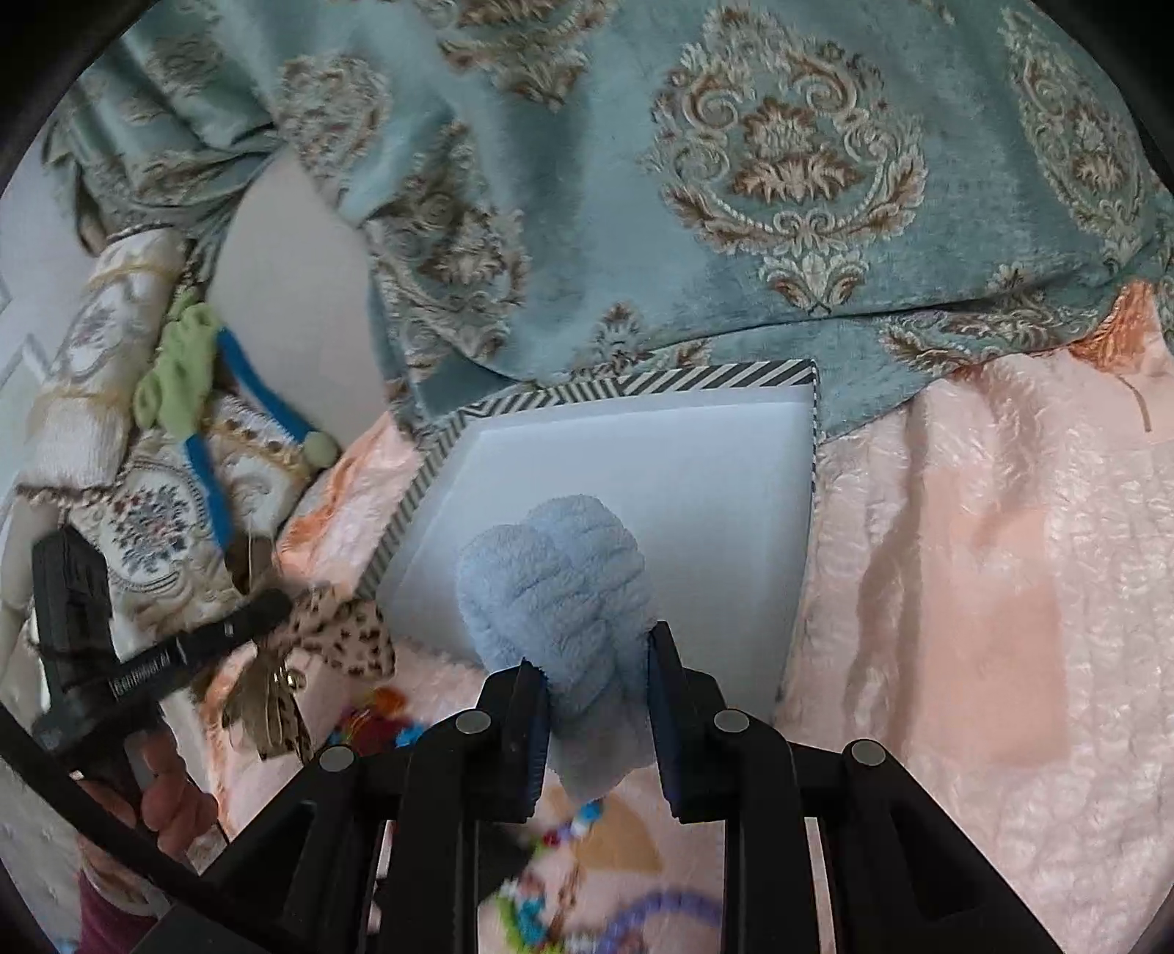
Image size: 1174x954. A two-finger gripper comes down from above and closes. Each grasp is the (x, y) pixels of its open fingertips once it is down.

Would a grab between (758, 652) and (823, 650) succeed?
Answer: Yes

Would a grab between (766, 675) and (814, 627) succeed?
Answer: No

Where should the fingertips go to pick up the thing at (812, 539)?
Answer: [[774, 605], [829, 604]]

